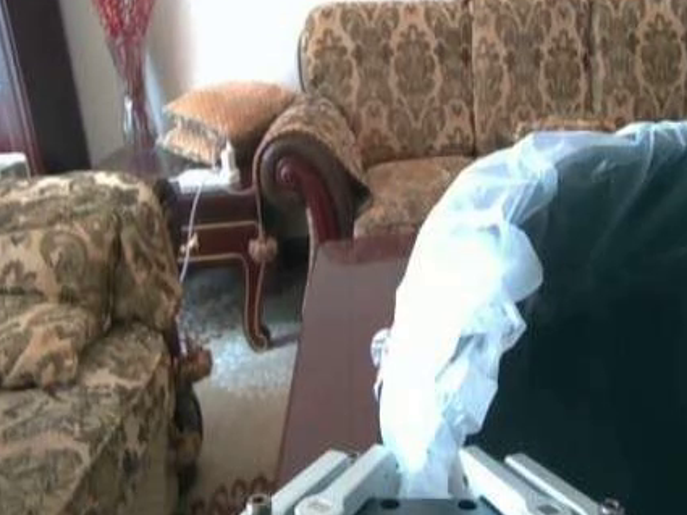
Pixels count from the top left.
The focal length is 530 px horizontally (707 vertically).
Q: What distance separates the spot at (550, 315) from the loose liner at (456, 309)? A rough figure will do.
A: 0.1 m
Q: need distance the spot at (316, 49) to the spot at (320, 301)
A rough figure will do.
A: 1.4 m
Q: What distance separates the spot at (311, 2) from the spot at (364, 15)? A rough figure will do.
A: 0.4 m
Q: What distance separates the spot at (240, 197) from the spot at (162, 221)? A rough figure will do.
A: 0.6 m
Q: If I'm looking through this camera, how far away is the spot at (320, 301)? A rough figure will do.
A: 1.2 m
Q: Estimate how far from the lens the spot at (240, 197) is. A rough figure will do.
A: 1.9 m
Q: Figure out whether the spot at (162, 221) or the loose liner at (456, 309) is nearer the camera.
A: The loose liner at (456, 309)
